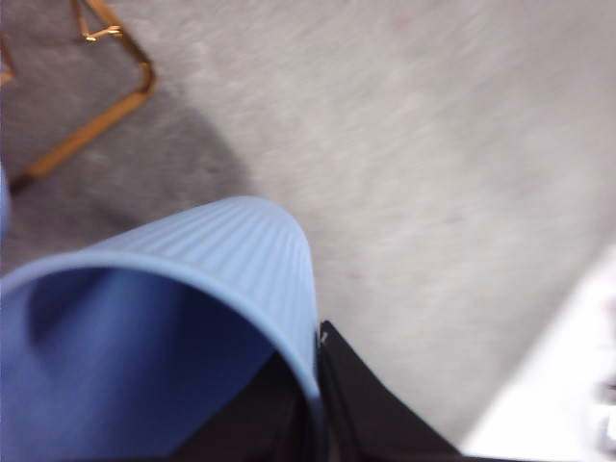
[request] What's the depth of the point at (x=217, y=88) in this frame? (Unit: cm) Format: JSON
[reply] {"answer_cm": 23.7}
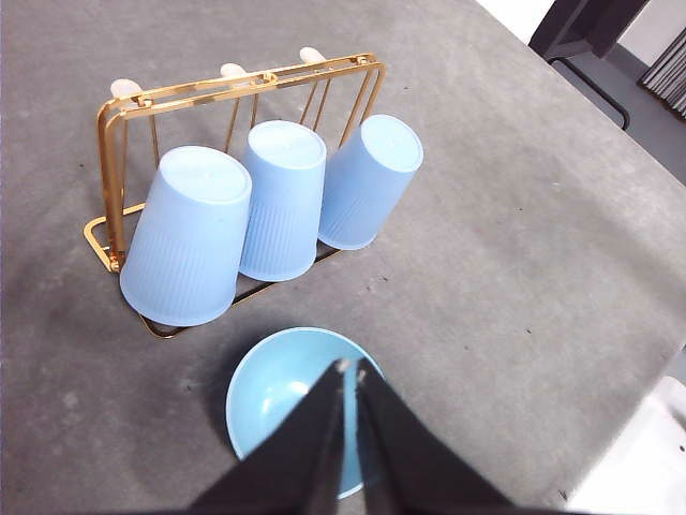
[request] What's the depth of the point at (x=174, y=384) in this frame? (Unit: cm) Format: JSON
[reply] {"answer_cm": 37.0}
